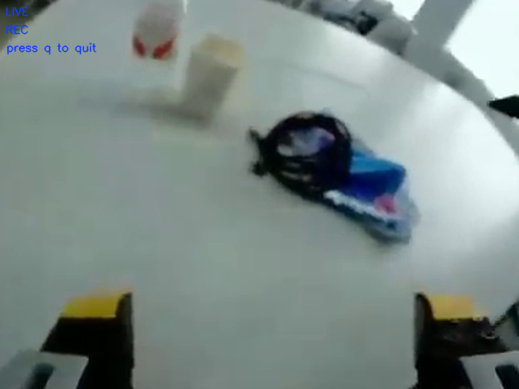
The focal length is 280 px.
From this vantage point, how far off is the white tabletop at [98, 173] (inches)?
9.2 inches
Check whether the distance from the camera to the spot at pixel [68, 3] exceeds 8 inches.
Yep
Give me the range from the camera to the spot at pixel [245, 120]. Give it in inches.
14.4 inches
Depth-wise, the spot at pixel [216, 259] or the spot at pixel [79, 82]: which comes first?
The spot at pixel [216, 259]
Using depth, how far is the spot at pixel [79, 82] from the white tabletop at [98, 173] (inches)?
6.2 inches
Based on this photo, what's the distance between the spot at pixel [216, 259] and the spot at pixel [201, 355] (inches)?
3.3 inches
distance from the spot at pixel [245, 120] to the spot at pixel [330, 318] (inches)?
10.3 inches
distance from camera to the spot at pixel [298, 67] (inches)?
21.5 inches
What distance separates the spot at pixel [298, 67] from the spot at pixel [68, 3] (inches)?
21.3 inches
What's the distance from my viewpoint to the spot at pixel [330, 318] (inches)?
9.2 inches
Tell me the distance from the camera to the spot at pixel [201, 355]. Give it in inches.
7.0 inches
